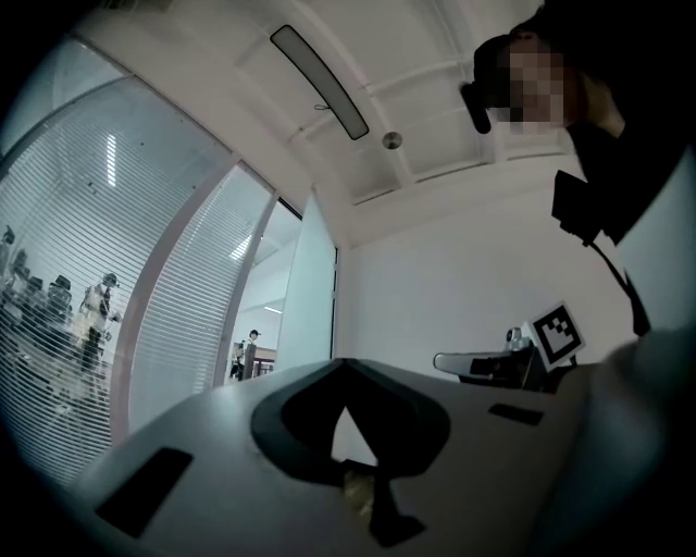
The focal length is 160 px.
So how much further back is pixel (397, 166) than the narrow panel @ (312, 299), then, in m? 0.96
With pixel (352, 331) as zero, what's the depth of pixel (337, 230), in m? 0.38
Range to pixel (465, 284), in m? 1.26
